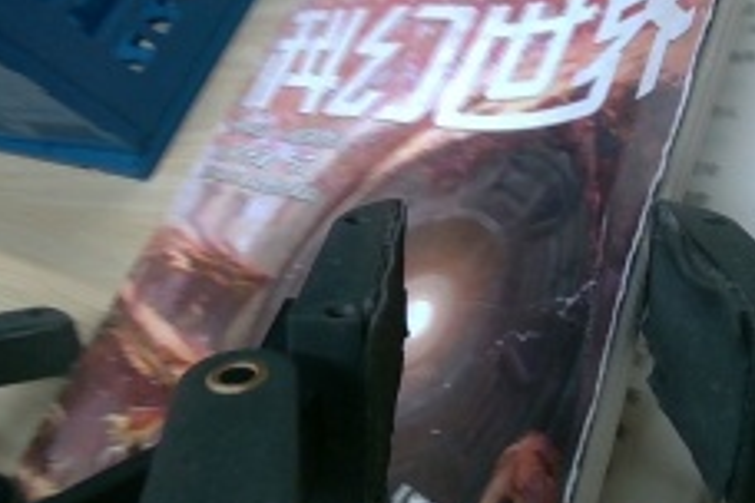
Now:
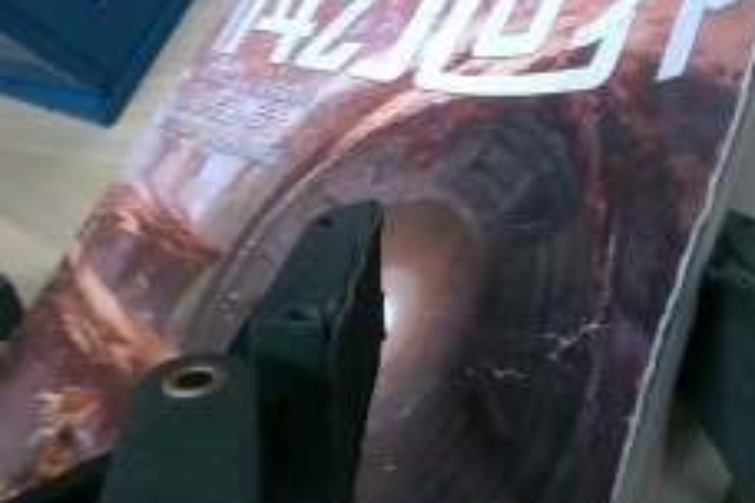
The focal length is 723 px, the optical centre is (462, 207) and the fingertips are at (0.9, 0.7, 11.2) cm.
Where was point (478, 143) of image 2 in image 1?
[497, 169]
